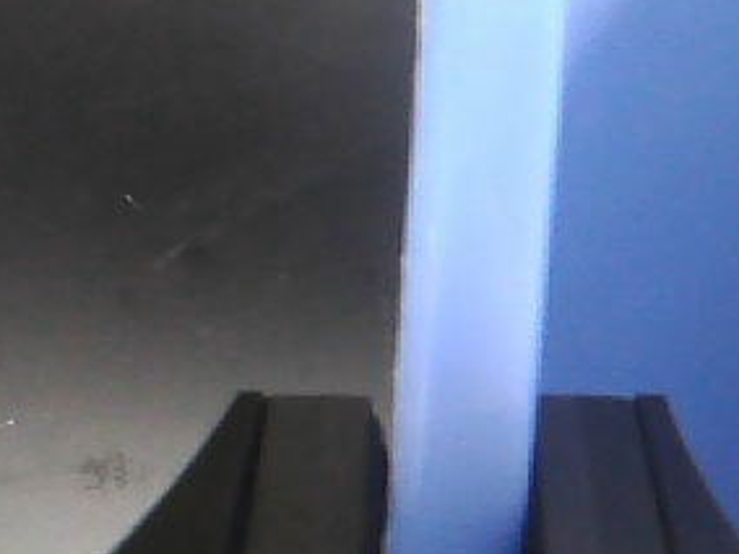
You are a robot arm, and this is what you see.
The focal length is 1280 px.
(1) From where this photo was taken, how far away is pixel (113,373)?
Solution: 32.1 cm
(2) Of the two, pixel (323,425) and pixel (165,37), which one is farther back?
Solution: pixel (165,37)
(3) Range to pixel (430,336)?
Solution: 9.6 cm
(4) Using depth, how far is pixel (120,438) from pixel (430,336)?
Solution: 24.0 cm
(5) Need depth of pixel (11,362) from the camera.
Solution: 31.2 cm
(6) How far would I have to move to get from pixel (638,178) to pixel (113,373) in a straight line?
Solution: 18.4 cm
